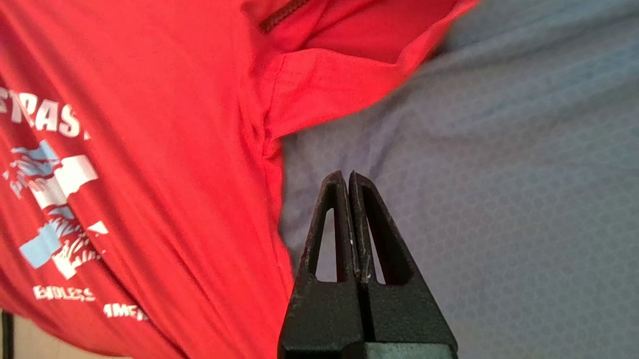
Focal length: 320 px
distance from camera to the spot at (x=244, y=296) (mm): 229
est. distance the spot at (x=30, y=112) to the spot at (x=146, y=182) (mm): 115
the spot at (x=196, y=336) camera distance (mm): 250
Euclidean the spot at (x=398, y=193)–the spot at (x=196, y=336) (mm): 191
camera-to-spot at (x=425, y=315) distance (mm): 72
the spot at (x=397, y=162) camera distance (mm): 212
